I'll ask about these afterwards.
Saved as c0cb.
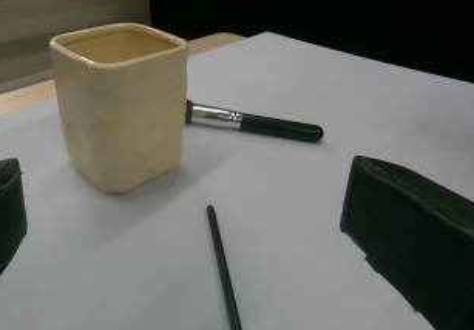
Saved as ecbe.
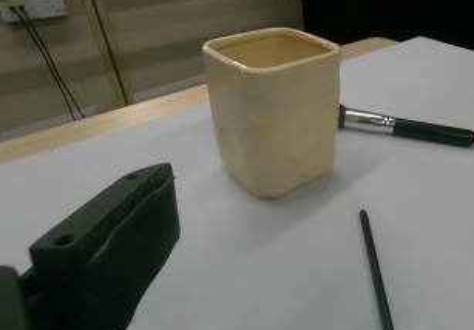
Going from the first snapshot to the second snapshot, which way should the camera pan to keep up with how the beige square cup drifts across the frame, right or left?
Right
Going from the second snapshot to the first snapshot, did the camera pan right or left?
Right
